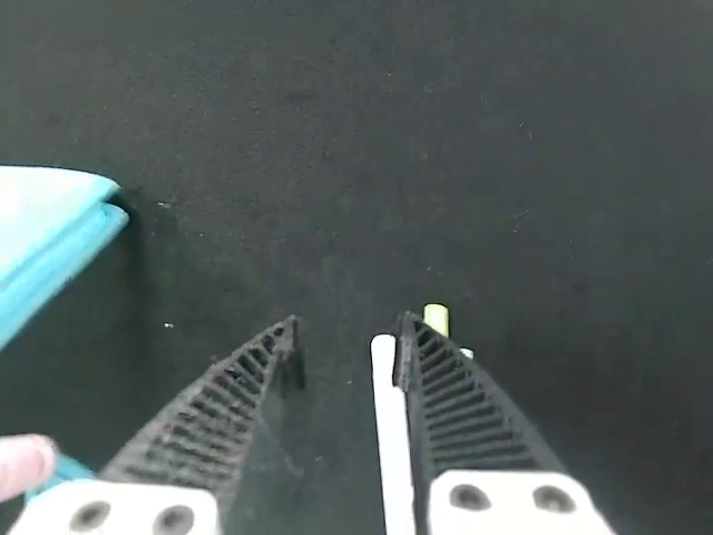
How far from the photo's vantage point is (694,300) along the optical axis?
235 mm

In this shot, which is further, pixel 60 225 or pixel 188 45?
pixel 188 45

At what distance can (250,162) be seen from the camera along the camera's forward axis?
26.1 cm

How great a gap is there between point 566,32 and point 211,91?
7.94 inches

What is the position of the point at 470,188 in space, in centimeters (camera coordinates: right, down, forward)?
(6.1, -3.7, 25.5)

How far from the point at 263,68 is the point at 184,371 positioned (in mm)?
167

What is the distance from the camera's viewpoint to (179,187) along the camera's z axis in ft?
0.839

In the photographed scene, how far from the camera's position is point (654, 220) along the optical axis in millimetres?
248

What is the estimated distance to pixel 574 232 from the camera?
0.809ft

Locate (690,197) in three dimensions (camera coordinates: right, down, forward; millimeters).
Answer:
(169, -32, 252)

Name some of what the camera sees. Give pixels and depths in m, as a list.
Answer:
- white pen (386, 435): 0.214 m

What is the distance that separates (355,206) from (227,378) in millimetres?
159

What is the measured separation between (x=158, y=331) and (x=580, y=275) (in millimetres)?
198

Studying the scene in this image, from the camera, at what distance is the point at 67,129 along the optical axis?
0.267 metres

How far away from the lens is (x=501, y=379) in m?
0.223

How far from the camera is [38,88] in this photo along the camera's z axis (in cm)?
27.7
